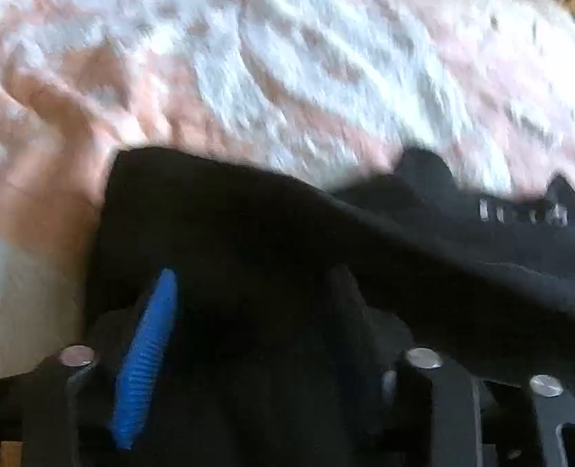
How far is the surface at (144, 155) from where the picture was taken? 155 mm from the camera.
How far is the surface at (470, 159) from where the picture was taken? 265 mm from the camera.
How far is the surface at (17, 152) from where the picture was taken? 168 mm from the camera.
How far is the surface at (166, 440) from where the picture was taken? 110 mm from the camera.
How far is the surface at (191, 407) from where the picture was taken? 117 mm from the camera.
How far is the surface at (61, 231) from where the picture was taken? 153 mm from the camera.
